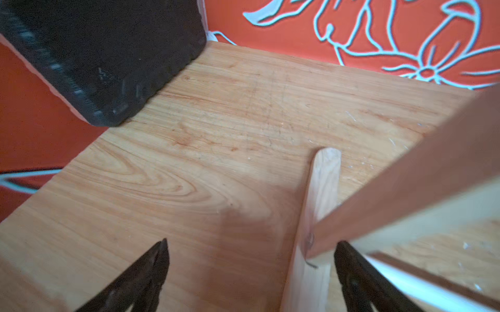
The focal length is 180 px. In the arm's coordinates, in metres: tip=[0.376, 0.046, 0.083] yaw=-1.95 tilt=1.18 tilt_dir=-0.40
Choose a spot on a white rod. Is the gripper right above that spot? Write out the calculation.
White rod: pixel (447, 300)
Where the gripper would land: (250, 271)
Gap right in the image ~ 0.150 m
Gap up in the image ~ -0.019 m
Image right, in the arm's axes = (cos(yaw), sin(yaw)) = (cos(-1.95), sin(-1.95)) = (-0.370, -0.929)
Image up, in the arm's axes = (-sin(yaw), cos(yaw)) = (0.929, -0.370)
Move = gap right * image right + gap up * image up = 0.150 * (-0.370, -0.929) + (-0.019) * (0.929, -0.370) = (-0.073, -0.132) m
Goal = tip + move = (0.376, 0.046) + (-0.073, -0.132) = (0.303, -0.086) m
Distance to move = sqrt((-0.073)**2 + (-0.132)**2) = 0.151 m
Lined up (within 0.02 m)? 0.151 >= 0.02, so no
